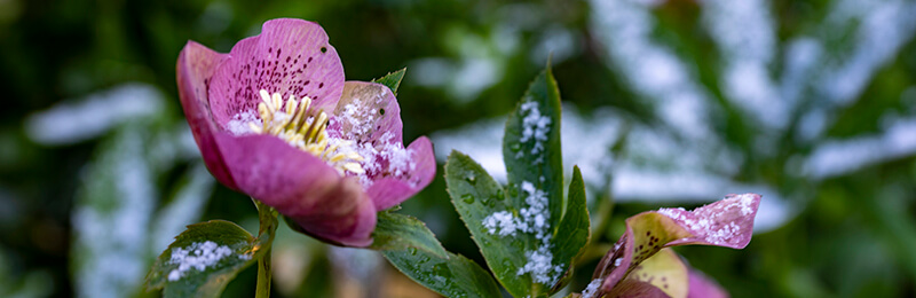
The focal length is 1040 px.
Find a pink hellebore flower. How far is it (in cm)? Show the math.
Pixel: (301, 131)
Edge pixels: (182, 51), (402, 200)
Span in pixels = sqrt((402 - 182)**2 + (200 - 51)**2) = 266 px
Real span ~ 5.9 cm
Distance from the camera = focal length * real span / span in pixels = 1040 * 5.9 / 266 = 23.1 cm
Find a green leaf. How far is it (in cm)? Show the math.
Pixel: (536, 144)
Edge pixels: (537, 76), (553, 232)
Span in pixels = sqrt((553 - 537)**2 + (232 - 76)**2) = 157 px
Real span ~ 3.9 cm
Distance from the camera = focal length * real span / span in pixels = 1040 * 3.9 / 157 = 25.8 cm
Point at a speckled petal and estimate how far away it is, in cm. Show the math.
Pixel: (300, 187)
Edge pixels: (216, 136), (371, 230)
Span in pixels = sqrt((371 - 216)**2 + (230 - 136)**2) = 181 px
Real span ~ 3.5 cm
Distance from the camera = focal length * real span / span in pixels = 1040 * 3.5 / 181 = 20.1 cm
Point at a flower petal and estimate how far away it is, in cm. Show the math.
Pixel: (679, 233)
Edge pixels: (599, 263), (759, 205)
Span in pixels = sqrt((759 - 599)**2 + (263 - 205)**2) = 170 px
Real span ~ 3.6 cm
Distance from the camera = focal length * real span / span in pixels = 1040 * 3.6 / 170 = 22.0 cm
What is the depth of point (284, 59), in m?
0.241
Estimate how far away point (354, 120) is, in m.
0.240
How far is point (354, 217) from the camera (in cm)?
20.4
